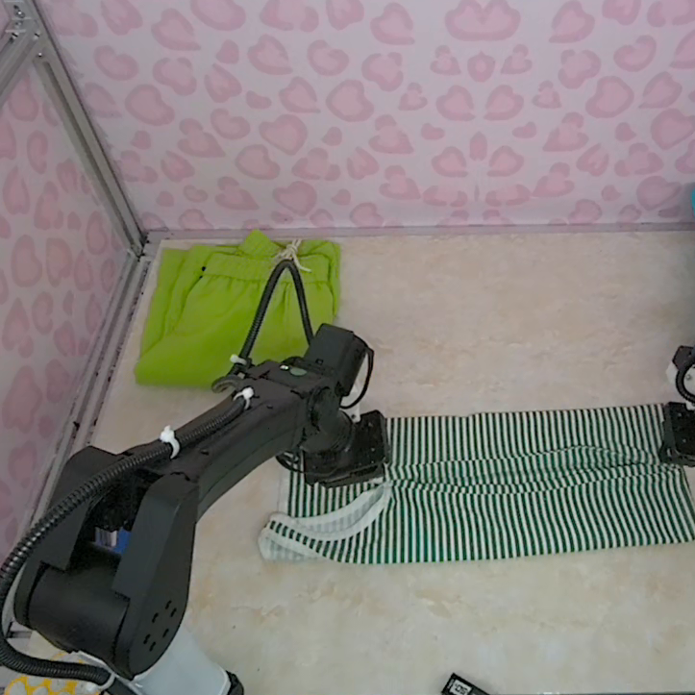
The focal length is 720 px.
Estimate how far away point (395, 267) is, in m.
1.187
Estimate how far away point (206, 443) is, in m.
0.542
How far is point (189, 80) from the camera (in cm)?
104.7
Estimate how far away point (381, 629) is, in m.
0.834
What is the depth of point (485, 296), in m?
1.150
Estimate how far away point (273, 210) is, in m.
1.236
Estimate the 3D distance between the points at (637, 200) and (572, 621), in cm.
69.4
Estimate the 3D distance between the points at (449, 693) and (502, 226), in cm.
74.5
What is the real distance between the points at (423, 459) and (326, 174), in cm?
50.6
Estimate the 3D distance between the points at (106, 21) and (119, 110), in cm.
14.4
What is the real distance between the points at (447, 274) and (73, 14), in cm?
64.4
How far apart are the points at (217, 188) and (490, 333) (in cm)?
51.7
